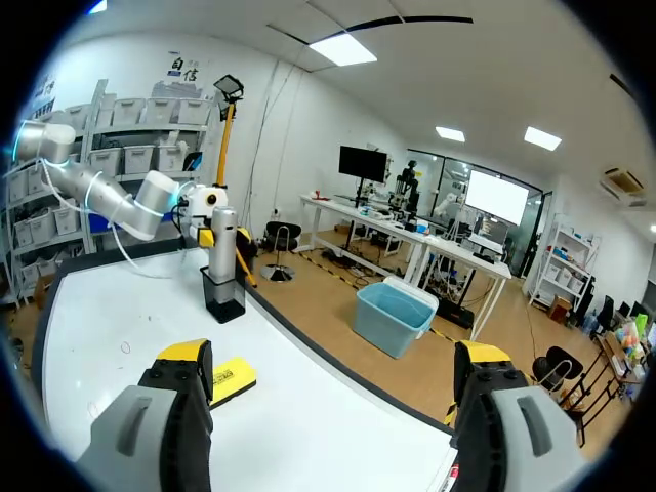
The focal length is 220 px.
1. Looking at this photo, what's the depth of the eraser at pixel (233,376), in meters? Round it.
0.25 m
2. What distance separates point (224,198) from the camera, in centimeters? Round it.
42 cm
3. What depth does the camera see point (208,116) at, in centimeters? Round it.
141 cm
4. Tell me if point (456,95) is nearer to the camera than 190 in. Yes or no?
Yes
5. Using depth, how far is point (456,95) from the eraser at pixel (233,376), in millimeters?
3684 mm
